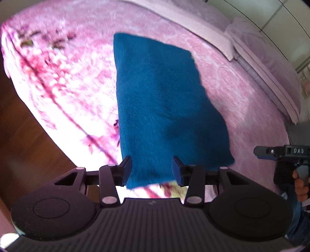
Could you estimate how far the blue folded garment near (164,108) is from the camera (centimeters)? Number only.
31.1
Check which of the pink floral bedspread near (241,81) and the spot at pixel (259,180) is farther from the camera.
pink floral bedspread near (241,81)
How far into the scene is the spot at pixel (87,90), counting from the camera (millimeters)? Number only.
312
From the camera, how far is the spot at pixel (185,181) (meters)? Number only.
0.101
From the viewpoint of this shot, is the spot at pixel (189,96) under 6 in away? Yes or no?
no
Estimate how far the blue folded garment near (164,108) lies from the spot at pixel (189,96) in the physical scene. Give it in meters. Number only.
0.092
